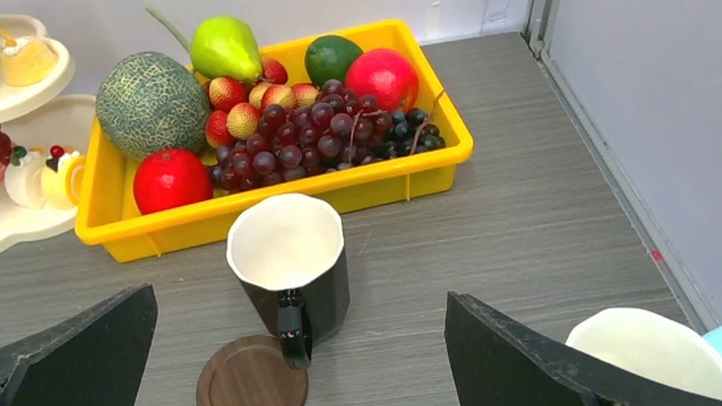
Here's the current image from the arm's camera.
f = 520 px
- Which way should a wrist camera swing, right or left, to re-center its view from the black mug seen at [289, 261] to the white-and-blue mug seen at [647, 347]? Format: JSON
- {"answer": "right"}
- Sweeping the black mug seen at [289, 261] farther from the white-and-blue mug seen at [647, 347]: fingers go on which side of the black mug seen at [289, 261], right or left, in the camera view? Format: JSON
- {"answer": "right"}
- Sweeping a ruler's edge top-to-bottom across the picture, which object does it meet first, the white-and-blue mug seen at [647, 347] or the black mug seen at [289, 261]? Format: JSON
- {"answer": "the black mug"}
